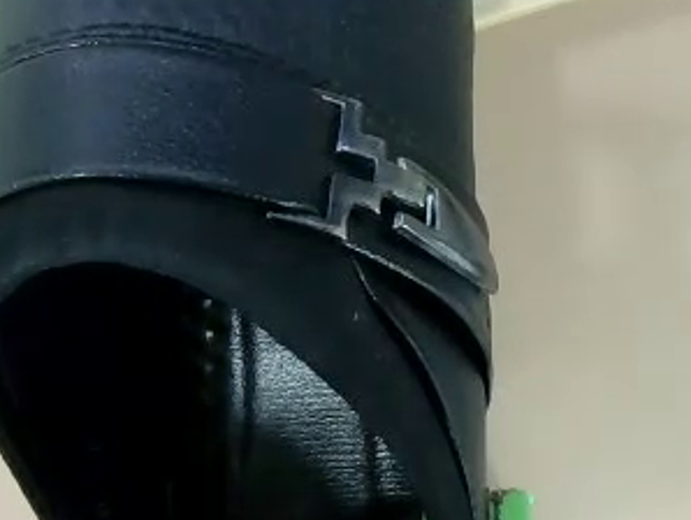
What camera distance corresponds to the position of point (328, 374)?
96 millimetres

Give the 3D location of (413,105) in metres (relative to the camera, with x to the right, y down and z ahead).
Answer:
(0.010, -0.023, 0.123)

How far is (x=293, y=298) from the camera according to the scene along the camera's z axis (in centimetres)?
9.5

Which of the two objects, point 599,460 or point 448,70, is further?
point 599,460

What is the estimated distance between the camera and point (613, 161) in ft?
1.09

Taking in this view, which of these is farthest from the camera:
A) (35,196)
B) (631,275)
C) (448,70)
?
(631,275)

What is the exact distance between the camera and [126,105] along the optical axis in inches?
3.80

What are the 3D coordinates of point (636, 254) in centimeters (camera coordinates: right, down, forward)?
(12.3, -0.3, 34.1)

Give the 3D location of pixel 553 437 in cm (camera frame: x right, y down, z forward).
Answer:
(9.5, 8.2, 37.3)

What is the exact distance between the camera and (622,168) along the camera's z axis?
332mm

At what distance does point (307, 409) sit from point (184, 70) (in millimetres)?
67

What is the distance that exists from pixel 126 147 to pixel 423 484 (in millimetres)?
55

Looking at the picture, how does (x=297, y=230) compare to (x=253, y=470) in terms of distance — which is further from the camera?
(x=253, y=470)

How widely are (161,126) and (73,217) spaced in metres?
0.01

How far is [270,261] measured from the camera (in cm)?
9.5

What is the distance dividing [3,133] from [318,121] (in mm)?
40

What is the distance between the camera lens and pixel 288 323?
9.5 centimetres

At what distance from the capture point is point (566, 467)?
376 mm

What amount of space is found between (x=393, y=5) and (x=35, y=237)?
65 millimetres

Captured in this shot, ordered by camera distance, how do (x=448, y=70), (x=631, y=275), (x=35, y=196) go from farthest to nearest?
1. (x=631, y=275)
2. (x=448, y=70)
3. (x=35, y=196)

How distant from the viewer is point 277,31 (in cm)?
10.9

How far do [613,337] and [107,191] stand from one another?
0.30 metres

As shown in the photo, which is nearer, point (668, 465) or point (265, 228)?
point (265, 228)
